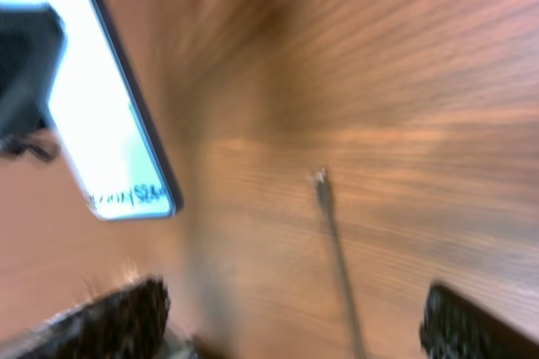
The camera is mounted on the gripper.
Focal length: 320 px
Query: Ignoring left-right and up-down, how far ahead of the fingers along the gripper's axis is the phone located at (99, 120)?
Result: The phone located at (99, 120) is 0.084 meters ahead.
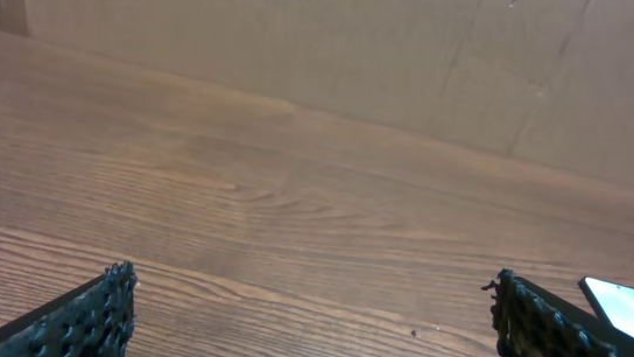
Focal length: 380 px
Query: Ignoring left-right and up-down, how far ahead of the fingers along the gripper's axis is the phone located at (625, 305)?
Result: The phone located at (625, 305) is 0.188 meters ahead.
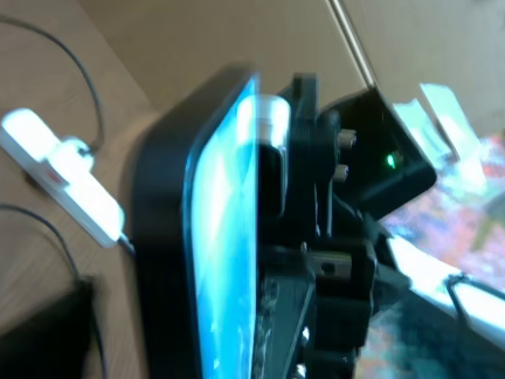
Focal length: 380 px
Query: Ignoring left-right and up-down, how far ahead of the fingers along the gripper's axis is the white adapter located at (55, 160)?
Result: The white adapter located at (55, 160) is 0.333 meters ahead.
